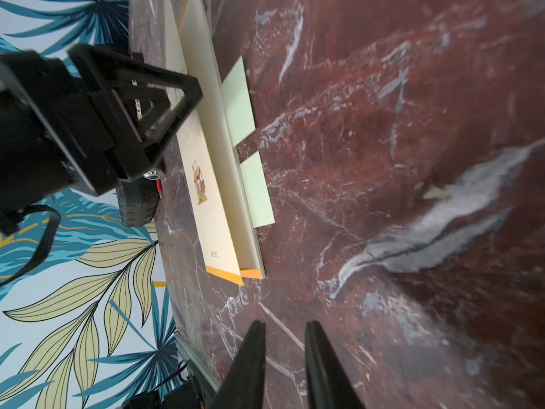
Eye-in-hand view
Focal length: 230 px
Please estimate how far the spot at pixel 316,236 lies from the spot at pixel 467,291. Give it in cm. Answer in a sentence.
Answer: They're about 7.2 cm apart.
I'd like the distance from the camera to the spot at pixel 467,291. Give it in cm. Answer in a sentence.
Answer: It's roughly 7.6 cm from the lens.
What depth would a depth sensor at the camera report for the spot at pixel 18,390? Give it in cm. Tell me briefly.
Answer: Approximately 56.6 cm.
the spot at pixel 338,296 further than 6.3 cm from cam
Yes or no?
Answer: yes
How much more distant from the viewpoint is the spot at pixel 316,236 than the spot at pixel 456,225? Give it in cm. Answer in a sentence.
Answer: I'd say 5.9 cm.
